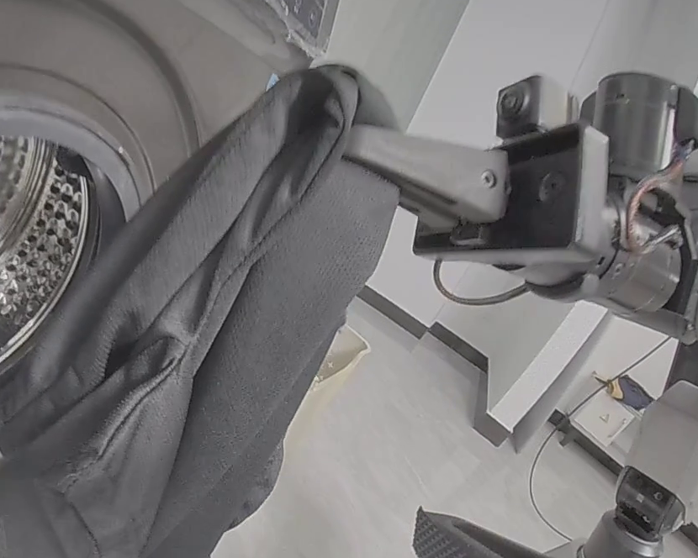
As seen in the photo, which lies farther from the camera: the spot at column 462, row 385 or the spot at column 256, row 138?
the spot at column 462, row 385

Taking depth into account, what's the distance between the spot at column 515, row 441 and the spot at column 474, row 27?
about 2.19 meters

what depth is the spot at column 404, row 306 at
about 2.80 meters

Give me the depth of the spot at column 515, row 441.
about 2.00 meters

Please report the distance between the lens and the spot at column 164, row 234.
about 0.15 meters

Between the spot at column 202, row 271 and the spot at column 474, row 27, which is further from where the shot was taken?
the spot at column 474, row 27

